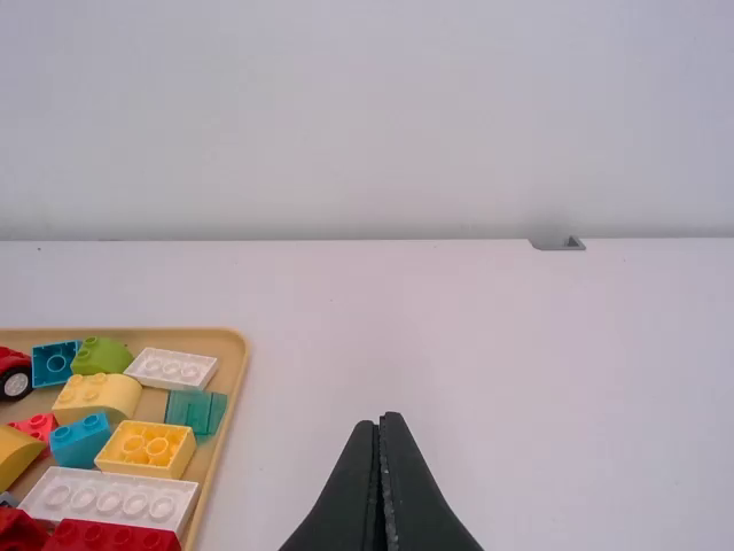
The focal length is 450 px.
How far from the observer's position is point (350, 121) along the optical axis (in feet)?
1.691

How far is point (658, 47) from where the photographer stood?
19.15 inches

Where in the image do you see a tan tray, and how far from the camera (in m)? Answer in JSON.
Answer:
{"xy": [236, 347], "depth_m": 0.391}

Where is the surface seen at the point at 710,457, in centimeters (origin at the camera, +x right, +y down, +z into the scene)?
(23.2, 12.4, 30.9)

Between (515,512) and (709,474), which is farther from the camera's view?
(709,474)

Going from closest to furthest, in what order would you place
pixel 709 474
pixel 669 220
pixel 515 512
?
pixel 515 512, pixel 709 474, pixel 669 220

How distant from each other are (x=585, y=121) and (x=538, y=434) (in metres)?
0.384

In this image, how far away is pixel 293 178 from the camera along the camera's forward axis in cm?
54.7

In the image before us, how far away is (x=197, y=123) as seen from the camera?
1.669 feet

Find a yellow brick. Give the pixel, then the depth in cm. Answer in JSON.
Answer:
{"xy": [147, 445], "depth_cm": 27.9}

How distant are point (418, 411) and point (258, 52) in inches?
15.73

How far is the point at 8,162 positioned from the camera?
522 mm

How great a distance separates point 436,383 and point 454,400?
21 millimetres

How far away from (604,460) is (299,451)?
0.688 feet

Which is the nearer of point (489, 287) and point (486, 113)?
point (489, 287)

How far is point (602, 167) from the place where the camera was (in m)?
0.556

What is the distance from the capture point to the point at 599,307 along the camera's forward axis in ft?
1.484

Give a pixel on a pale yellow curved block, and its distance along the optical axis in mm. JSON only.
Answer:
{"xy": [99, 396], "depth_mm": 315}

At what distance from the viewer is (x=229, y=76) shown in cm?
48.5

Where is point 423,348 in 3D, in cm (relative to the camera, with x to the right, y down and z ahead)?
(4.1, 6.1, 39.7)
